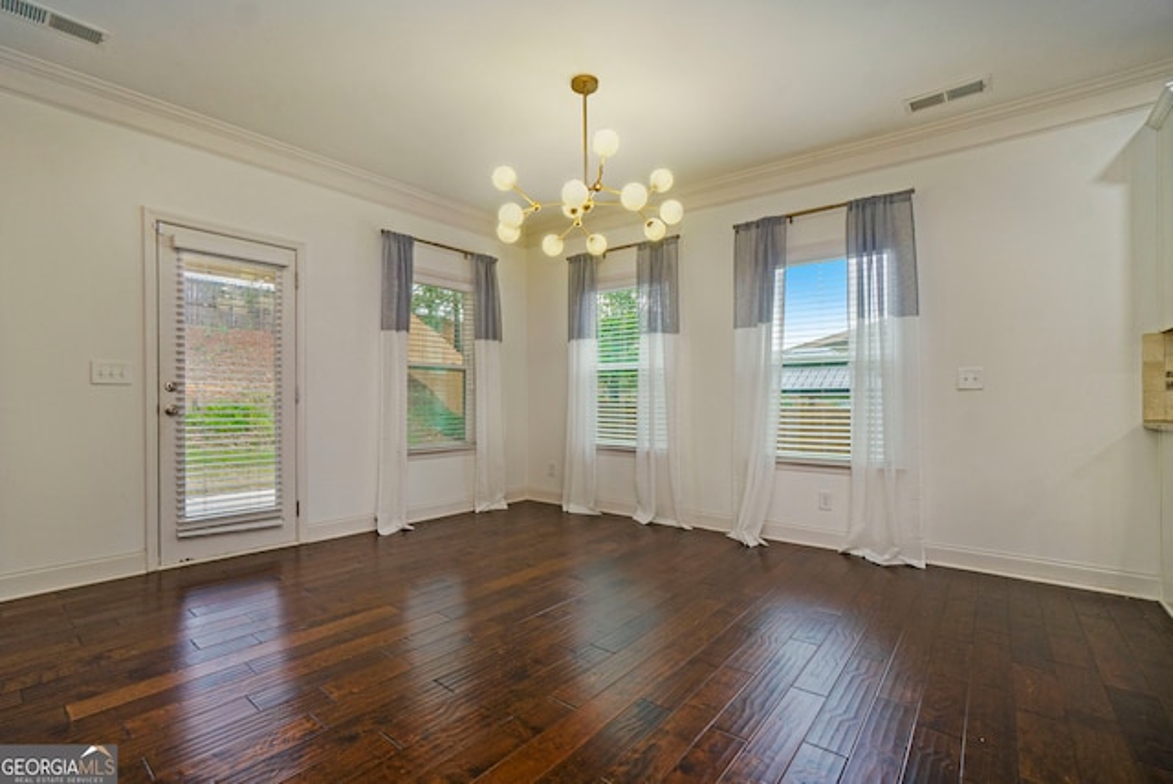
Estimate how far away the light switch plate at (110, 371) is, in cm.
322.3
